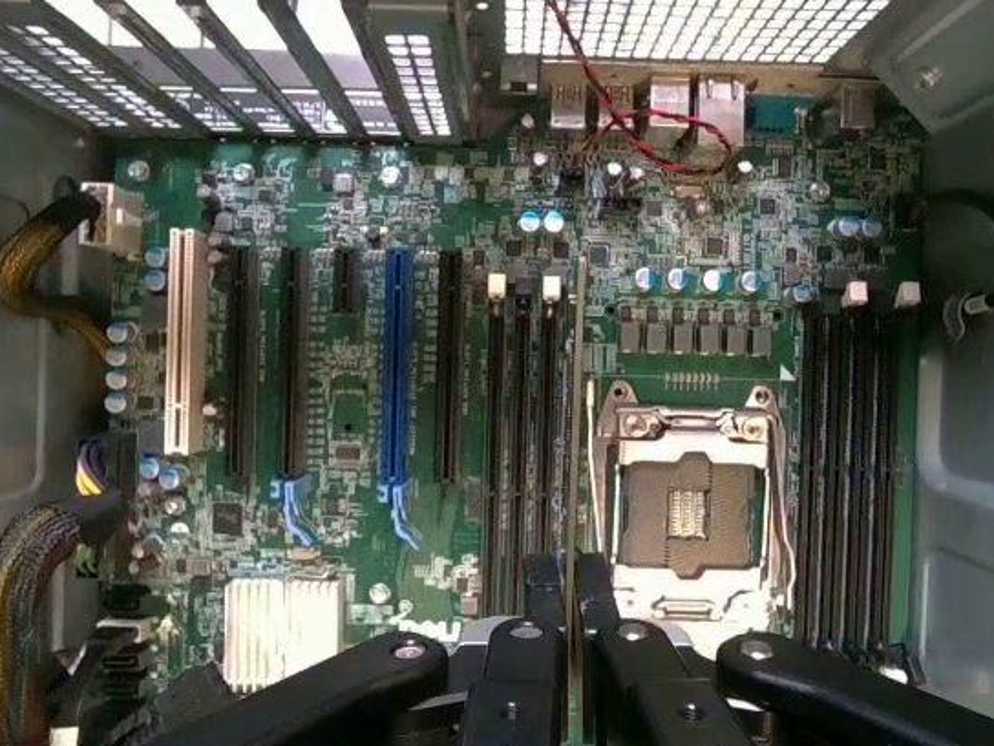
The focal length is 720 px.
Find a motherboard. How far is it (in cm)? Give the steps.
Position in the image: (408, 372)
Edges: (111, 418), (912, 368)
Apparent size = √((912 - 111)² + (418 - 368)²) = 803 px
True size ≈ 31.7 cm
Distance from the camera = focal length × true size / apparent size = 720 × 31.7 / 803 = 28.4 cm
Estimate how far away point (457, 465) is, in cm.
28.1
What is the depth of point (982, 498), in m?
0.25
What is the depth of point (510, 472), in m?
0.28
